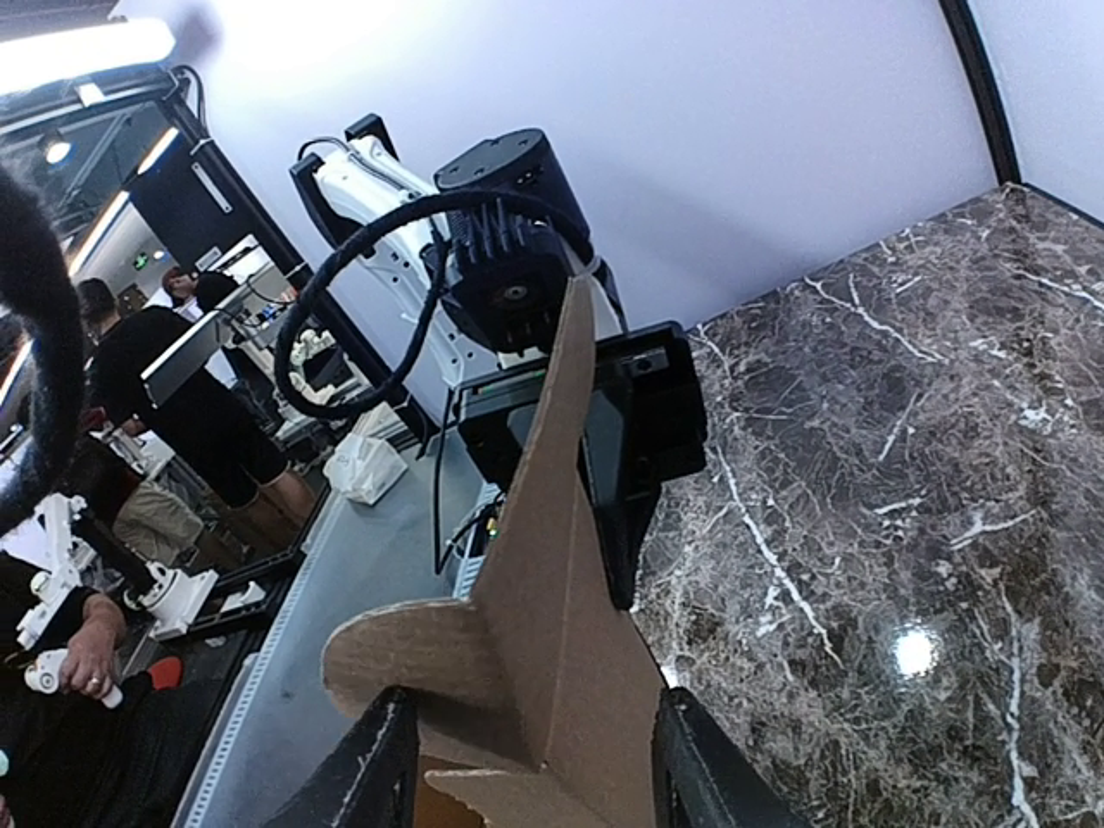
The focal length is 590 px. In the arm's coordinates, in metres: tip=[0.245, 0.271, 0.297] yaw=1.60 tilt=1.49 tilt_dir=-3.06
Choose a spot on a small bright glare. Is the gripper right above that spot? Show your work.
Small bright glare: at (915, 651)
Going straight down, the gripper lands at: (537, 715)
Gap right in the image ≈ 0.106 m
Gap up in the image ≈ 0.129 m
Image right, in the arm's axes = (cos(yaw), sin(yaw)) = (cos(1.60), sin(1.60)) = (-0.029, 1.000)
Image up, in the arm's axes = (-sin(yaw), cos(yaw)) = (-1.000, -0.029)
Move = gap right · image right + gap up · image up = 0.106 · (-0.029, 1.000) + 0.129 · (-1.000, -0.029) = (-0.132, 0.102) m
Goal = tip + move = (0.245, 0.271) + (-0.132, 0.102) = (0.113, 0.373) m
Length of the move = √((-0.132)² + 0.102²) = 0.167 m
Lined up (within 0.02 m)? 0.167 ≥ 0.02, so no
